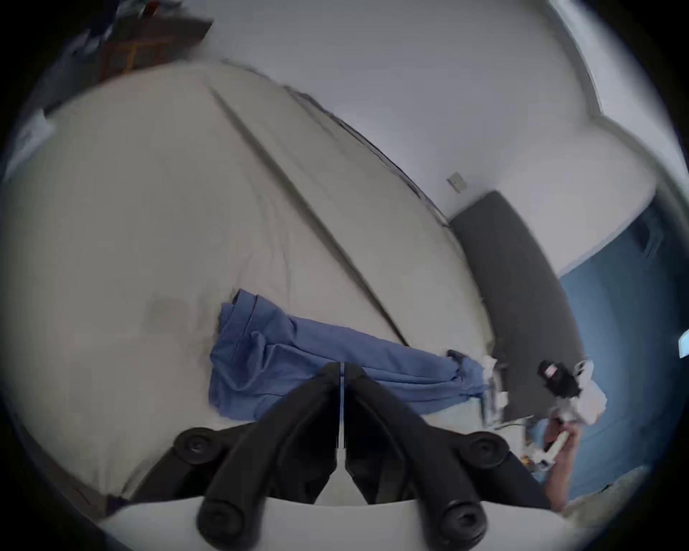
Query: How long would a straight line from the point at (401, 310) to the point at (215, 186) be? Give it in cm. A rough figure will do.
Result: 40 centimeters
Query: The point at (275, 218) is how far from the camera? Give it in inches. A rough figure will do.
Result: 11 inches
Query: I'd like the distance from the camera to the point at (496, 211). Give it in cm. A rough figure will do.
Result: 117 centimeters
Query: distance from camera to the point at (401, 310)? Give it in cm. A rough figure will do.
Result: 40 centimeters
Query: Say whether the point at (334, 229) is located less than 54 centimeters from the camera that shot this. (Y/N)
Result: Y
